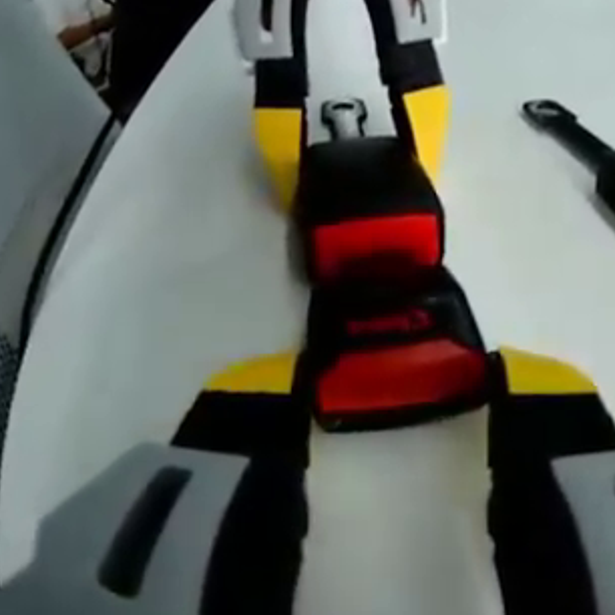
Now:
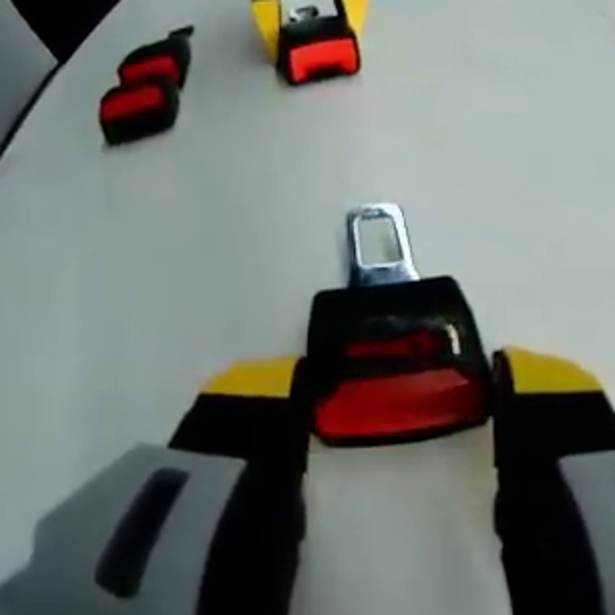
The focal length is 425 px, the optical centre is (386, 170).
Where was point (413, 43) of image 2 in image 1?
out of view
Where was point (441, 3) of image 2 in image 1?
out of view
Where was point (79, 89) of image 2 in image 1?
[168, 199]
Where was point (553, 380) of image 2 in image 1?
on the gripper
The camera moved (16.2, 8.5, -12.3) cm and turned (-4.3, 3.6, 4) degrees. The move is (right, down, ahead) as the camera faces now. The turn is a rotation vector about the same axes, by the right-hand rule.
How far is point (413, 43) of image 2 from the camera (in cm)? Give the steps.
Match in image 1: out of view, so can't triangulate
Depth ~ 32.3 cm
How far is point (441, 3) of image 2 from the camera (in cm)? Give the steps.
Match in image 1: out of view, so can't triangulate
Depth ~ 40.4 cm
